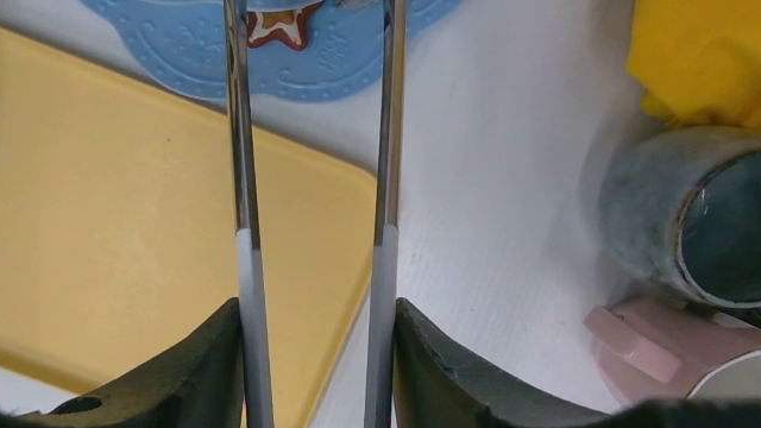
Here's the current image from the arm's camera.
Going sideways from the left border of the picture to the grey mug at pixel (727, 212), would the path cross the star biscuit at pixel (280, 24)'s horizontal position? yes
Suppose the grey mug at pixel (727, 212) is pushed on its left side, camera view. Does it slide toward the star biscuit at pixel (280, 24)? no
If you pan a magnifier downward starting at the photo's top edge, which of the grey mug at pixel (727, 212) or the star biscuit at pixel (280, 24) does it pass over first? the star biscuit
